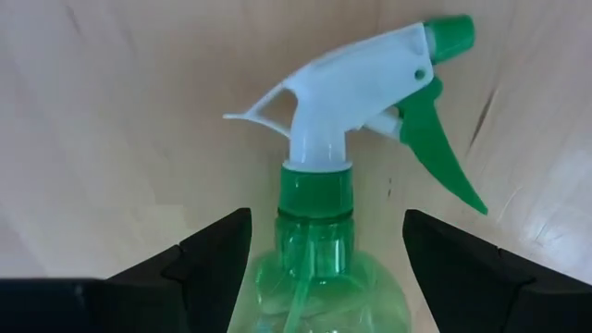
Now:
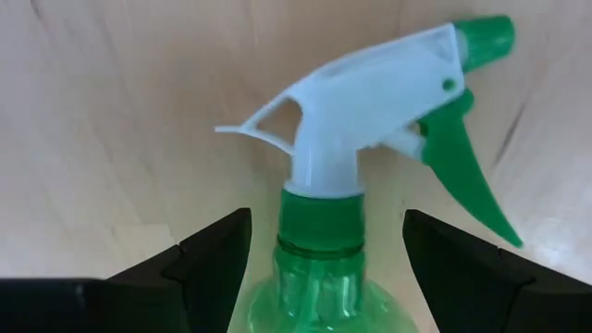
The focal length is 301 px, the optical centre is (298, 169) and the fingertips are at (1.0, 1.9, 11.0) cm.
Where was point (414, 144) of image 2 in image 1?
[393, 126]
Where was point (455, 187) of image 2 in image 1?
[431, 166]
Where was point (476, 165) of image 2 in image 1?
[448, 147]
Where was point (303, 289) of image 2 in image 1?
[301, 250]
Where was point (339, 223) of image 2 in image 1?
[331, 194]
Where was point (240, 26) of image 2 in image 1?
[242, 27]
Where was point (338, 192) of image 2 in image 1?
[328, 168]
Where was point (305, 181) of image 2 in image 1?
[301, 159]
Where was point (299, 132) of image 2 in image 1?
[294, 117]
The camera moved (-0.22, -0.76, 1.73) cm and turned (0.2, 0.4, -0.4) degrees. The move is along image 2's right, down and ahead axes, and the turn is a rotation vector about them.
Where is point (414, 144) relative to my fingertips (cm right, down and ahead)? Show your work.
Match in image 1: (393, 126)
Lens distortion: small
Without the rotation = (393, 126) rotated by (-0.2, -0.4, 0.4) degrees = (391, 128)
Disparity in x = 391 - 414 = -23 px
Pixels from centre = 391 - 298 = 93 px
Depth = (focal length * move right - pixels from centre * move ahead) / disparity = (301 * (-0.22) - 93 * 1.73) / (-23) = (-66.22 - 160.89) / (-23) = -227.11 / (-23) = 9.9 cm
Right of the camera = (x - centre x) * depth / focal length = (414 - 298) * 9.9 / 301 = 3.8 cm
Down from the camera = (y - centre y) * depth / focal length = (144 - 169) * 9.9 / 301 = -0.8 cm
Offset = (right, down, depth) - fingertips = (3.8, -0.8, 9.9) - (1.0, 1.9, 11.0) = (2.8, -2.7, -1.1) cm
Is that point where the fingertips would close? no
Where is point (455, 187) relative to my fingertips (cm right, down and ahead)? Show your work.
Match in image 1: (431, 166)
Lens distortion: small
Without the rotation = (431, 166) rotated by (-0.2, -0.4, 0.4) degrees = (429, 168)
Disparity in x = 429 - 455 = -26 px
Pixels from centre = 429 - 298 = 131 px
Depth = (focal length * move right - pixels from centre * move ahead) / disparity = (301 * (-0.22) - 131 * 1.73) / (-26) = (-66.22 - 226.63) / (-26) = -292.85 / (-26) = 11.3 cm
Right of the camera = (x - centre x) * depth / focal length = (455 - 298) * 11.3 / 301 = 5.9 cm
Down from the camera = (y - centre y) * depth / focal length = (187 - 169) * 11.3 / 301 = 0.7 cm
Offset = (right, down, depth) - fingertips = (5.9, 0.7, 11.3) - (1.0, 1.9, 11.0) = (4.9, -1.2, 0.3) cm
Is that point where the fingertips would close? maybe
